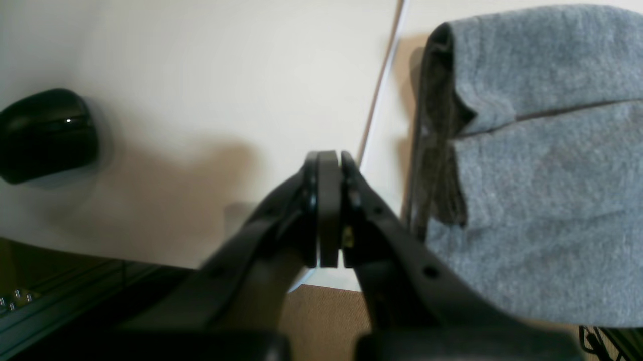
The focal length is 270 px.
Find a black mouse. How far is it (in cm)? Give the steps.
Position in the image: (47, 132)
Edge pixels: (32, 95), (53, 173)
Size in the image = √((53 - 32)² + (173 - 95)²) = 81 px
True size ≈ 5.9 cm
Distance from the camera = focal length · true size / size in the image = 270 · 5.9 / 81 = 19.7 cm
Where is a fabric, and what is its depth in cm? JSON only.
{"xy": [530, 159], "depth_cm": 13.9}
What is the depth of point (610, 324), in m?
0.167
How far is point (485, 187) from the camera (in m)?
0.139
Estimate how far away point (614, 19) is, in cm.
14.3
